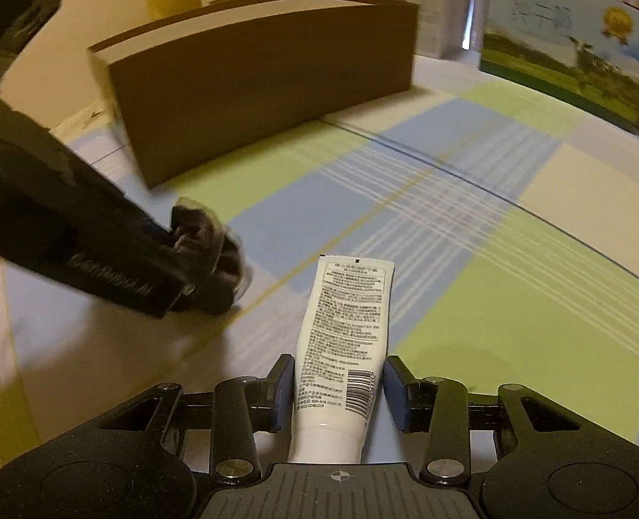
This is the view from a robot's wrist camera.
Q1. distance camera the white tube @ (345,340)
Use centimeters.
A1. About 14.4 centimeters

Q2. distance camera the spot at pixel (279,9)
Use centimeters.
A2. About 46.0 centimeters

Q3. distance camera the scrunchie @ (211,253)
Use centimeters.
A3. About 17.1 centimeters

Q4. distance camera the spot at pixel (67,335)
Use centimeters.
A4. About 18.2 centimeters

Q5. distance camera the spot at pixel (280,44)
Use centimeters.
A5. About 27.3 centimeters

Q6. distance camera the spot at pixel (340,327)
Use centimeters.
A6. About 14.9 centimeters

